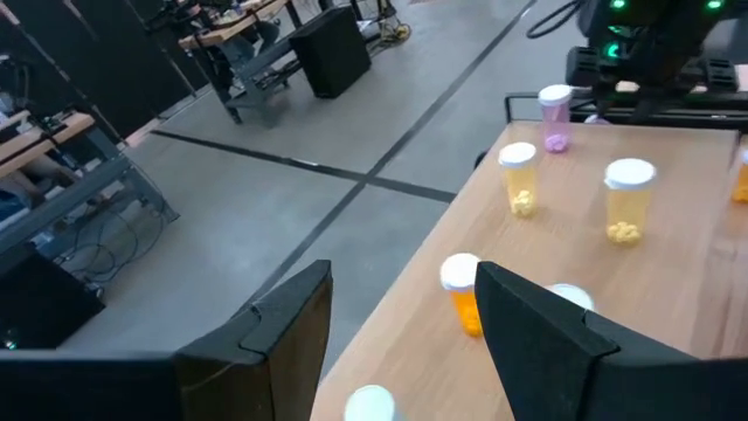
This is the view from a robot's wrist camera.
A scan reads the image's pixels row by row starting from the bottom. Which does it reach first, the pink bottle @ [554, 97] or the yellow medicine bottle @ [629, 173]? Format: JSON
Answer:
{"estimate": "the yellow medicine bottle"}
A card covers exactly one half of the image, right or left. Which half must it be if the yellow medicine bottle @ [629, 173] is hidden? Format: JSON
Answer:
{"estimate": "right"}
